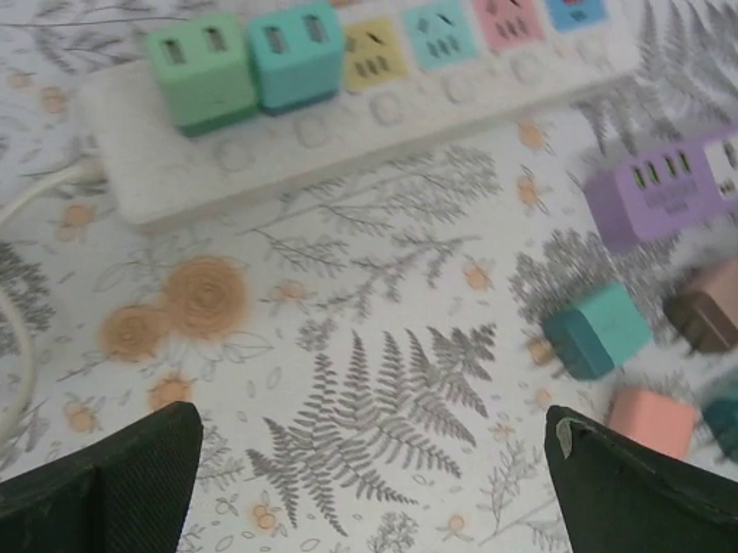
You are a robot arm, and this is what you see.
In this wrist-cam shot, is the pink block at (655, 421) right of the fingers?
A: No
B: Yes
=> B
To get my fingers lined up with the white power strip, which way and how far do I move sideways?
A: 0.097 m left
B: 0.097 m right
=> A
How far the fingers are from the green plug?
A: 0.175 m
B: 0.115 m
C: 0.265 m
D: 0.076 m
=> A
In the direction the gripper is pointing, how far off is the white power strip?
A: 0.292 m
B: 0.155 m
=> B
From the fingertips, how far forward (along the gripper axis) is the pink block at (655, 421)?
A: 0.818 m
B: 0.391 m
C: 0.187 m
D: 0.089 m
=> D
